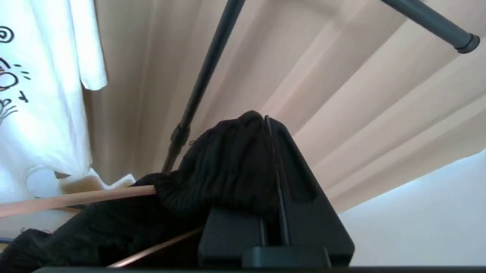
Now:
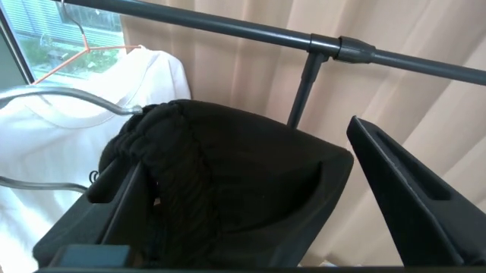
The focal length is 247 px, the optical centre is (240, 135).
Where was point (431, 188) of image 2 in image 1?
on the gripper
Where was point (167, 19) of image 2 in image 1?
out of view
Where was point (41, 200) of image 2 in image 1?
out of view
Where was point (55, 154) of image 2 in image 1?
out of view
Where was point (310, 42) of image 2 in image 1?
out of view
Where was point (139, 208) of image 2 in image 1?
on the gripper
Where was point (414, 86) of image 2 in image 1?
[359, 32]
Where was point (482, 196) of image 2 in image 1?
[380, 154]
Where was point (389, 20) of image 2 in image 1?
out of view
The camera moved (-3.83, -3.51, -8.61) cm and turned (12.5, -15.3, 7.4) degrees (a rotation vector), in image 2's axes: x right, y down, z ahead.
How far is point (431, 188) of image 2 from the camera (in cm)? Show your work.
In image 1: it moves with the camera, so can't triangulate
Depth by eye ≈ 9.6 cm
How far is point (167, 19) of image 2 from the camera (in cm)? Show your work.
In image 1: out of view, so can't triangulate
Depth by eye ≈ 35.3 cm
